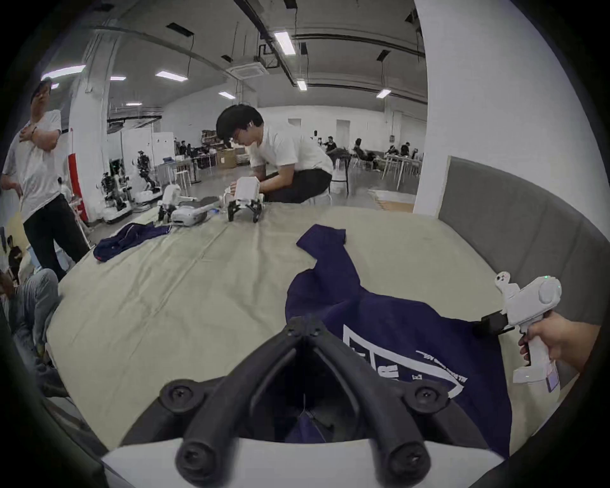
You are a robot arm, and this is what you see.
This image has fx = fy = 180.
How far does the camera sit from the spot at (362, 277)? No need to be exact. 454 millimetres
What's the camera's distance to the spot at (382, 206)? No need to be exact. 2430 millimetres
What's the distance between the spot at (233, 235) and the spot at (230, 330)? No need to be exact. 403 millimetres
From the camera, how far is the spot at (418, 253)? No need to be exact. 552 millimetres
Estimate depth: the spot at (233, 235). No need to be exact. 637 millimetres
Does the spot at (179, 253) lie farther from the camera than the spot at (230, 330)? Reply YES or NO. YES
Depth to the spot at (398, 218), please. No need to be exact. 829 millimetres
